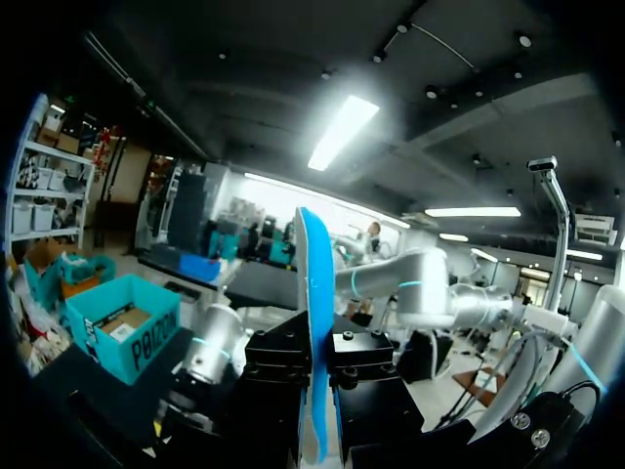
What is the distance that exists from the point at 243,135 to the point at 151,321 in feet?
18.015

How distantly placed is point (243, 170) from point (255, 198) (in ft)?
3.145

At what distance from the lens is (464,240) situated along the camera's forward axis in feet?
19.861

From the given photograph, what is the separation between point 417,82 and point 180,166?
430.7 cm

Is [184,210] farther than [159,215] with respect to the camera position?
No

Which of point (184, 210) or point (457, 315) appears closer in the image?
point (457, 315)

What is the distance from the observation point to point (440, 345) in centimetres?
171.3

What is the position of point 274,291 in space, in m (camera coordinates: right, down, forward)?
(-0.372, 0.394, 1.592)

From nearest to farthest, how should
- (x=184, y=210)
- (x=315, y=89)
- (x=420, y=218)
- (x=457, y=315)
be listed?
(x=457, y=315) < (x=184, y=210) < (x=315, y=89) < (x=420, y=218)

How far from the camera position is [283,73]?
6.929ft

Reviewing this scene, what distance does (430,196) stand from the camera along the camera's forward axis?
5152 millimetres

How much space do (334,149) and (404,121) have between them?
120.6 centimetres

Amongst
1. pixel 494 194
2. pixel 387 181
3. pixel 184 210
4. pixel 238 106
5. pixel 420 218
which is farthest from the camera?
pixel 420 218

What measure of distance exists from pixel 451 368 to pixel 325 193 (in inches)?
209.52

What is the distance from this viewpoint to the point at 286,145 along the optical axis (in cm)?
490.8

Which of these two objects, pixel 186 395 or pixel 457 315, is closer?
pixel 186 395

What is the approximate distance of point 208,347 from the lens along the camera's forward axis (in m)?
0.349

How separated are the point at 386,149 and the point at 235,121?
11.298ft

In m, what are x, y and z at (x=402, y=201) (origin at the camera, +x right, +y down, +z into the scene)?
(2.583, -1.288, 6.152)

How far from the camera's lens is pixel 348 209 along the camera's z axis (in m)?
6.149

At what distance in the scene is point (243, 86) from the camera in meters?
2.070

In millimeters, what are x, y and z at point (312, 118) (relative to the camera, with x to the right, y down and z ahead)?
(-162, -2321, 3391)

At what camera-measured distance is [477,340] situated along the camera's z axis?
3.050m
